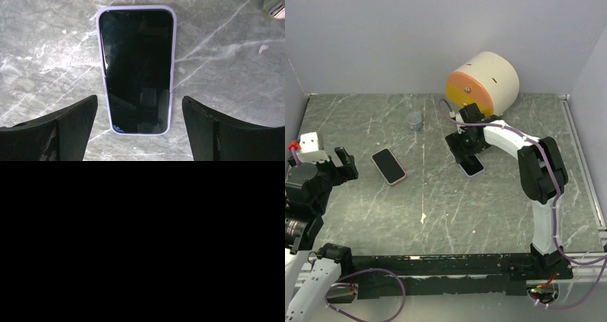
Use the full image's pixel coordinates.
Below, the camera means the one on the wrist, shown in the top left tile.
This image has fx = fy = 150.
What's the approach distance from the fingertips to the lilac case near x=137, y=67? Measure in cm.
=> Roughly 2.8 cm ahead of the tips.
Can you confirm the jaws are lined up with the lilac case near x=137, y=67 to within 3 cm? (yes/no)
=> yes
